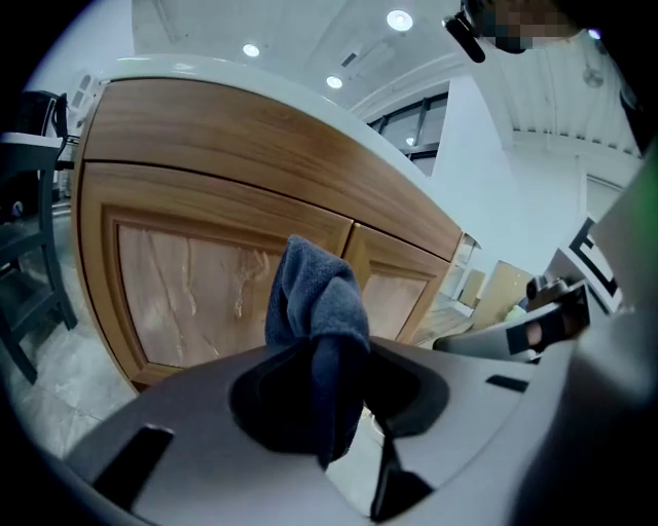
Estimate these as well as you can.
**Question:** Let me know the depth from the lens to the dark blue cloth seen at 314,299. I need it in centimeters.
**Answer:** The camera is 8.0 cm from the dark blue cloth seen at 314,299.

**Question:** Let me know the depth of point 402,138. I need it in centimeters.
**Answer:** The camera is 328.0 cm from point 402,138.

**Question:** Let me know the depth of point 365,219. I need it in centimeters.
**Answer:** The camera is 16.0 cm from point 365,219.

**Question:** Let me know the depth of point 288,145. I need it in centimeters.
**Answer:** The camera is 10.3 cm from point 288,145.

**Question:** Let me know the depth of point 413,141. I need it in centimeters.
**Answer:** The camera is 297.1 cm from point 413,141.

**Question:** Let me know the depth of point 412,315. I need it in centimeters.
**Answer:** The camera is 30.9 cm from point 412,315.

